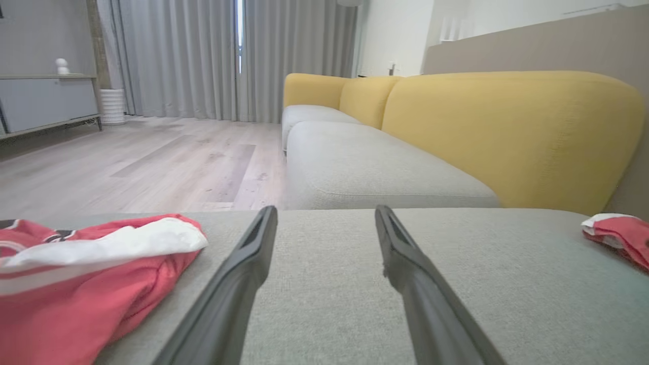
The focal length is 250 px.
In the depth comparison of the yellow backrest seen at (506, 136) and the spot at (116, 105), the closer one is the yellow backrest seen at (506, 136).
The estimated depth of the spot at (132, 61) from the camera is 296 centimetres.
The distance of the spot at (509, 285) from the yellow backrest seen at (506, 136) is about 63 centimetres.
